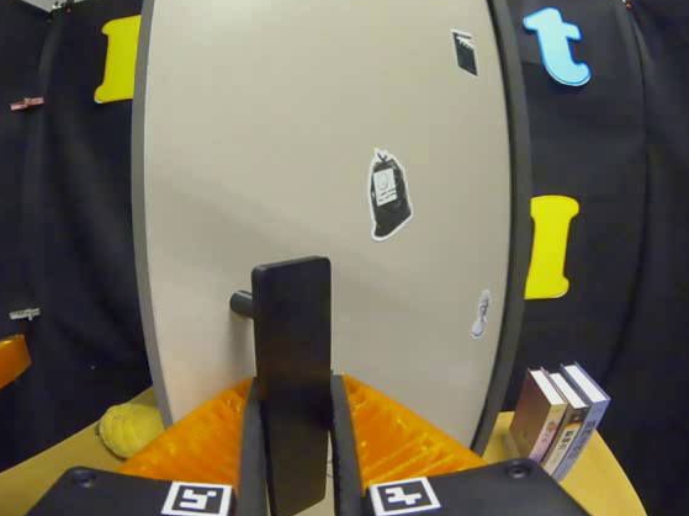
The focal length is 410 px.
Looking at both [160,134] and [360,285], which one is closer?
[160,134]

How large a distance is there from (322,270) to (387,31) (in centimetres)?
14.5

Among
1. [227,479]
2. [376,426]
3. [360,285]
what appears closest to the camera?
[227,479]

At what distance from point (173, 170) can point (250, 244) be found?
1.64 inches

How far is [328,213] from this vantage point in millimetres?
163

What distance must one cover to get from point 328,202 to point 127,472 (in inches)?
5.28

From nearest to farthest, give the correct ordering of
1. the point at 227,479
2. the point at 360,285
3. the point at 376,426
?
the point at 227,479 < the point at 376,426 < the point at 360,285

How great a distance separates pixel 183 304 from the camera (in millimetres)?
125

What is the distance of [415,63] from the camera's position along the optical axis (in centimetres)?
19.0

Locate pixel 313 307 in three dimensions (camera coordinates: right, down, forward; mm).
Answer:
(-11, 20, 139)

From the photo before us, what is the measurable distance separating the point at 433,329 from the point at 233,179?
154 mm

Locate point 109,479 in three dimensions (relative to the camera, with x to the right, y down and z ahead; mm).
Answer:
(-50, 62, 66)

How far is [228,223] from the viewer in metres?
0.133

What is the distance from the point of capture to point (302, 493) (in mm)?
147

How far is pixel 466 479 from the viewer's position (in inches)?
2.97

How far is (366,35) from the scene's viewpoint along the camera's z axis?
165 millimetres

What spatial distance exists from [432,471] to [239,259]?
10.1 cm

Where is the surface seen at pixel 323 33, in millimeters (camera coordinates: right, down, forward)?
(-7, -111, 148)

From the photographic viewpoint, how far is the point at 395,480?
86mm

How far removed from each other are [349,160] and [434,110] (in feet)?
0.251

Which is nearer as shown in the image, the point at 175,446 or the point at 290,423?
the point at 175,446

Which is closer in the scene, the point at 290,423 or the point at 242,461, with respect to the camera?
the point at 242,461

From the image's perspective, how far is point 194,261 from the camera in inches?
4.97
